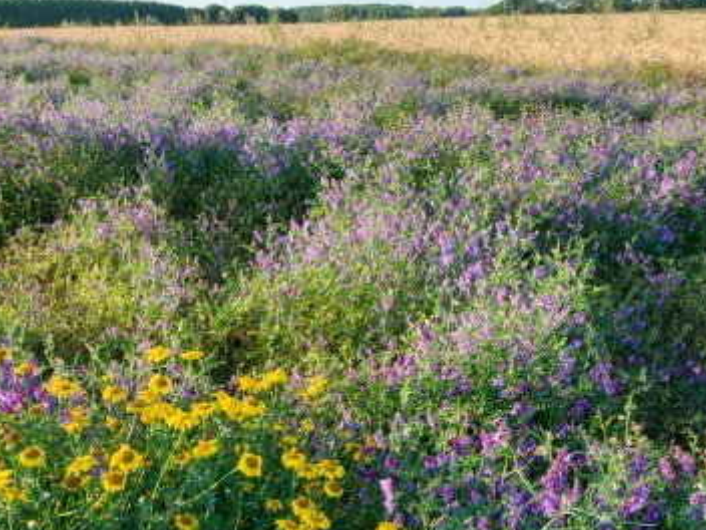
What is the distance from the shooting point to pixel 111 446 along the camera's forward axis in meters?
2.46

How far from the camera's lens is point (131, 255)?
16.5 feet

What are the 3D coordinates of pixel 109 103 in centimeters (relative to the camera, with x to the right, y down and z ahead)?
(-252, -164, 814)

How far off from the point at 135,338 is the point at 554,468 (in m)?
2.03

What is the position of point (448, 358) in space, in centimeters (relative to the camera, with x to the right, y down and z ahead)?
(39, 39, 327)

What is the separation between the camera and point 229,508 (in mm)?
2374

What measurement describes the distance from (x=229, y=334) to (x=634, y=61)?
50.0 ft

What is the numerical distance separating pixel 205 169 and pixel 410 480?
4593 millimetres

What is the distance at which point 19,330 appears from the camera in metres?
3.81

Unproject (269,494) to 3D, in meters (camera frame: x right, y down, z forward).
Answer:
(-0.27, 0.75, 2.49)

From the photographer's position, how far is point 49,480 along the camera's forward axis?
7.52ft

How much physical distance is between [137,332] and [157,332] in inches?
5.0

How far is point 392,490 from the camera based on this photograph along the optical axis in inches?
92.8

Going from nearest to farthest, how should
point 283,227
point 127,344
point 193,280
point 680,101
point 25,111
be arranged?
point 127,344
point 193,280
point 283,227
point 25,111
point 680,101

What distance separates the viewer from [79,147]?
658 cm

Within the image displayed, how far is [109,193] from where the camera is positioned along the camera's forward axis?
6273 mm

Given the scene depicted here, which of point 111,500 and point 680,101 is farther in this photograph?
point 680,101

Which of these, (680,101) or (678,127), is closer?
(678,127)

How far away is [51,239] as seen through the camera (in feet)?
17.3

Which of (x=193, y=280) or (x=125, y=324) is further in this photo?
(x=193, y=280)

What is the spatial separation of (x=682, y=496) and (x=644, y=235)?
10.5ft

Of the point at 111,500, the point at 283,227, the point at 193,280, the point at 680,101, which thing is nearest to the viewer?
the point at 111,500

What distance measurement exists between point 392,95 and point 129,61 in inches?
269
